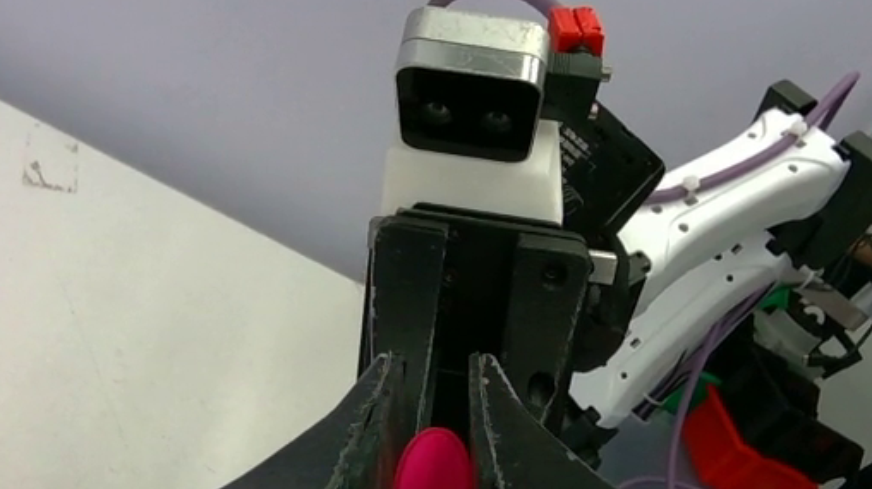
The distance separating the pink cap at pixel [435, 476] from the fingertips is 30 mm.
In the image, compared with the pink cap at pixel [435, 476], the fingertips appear higher.
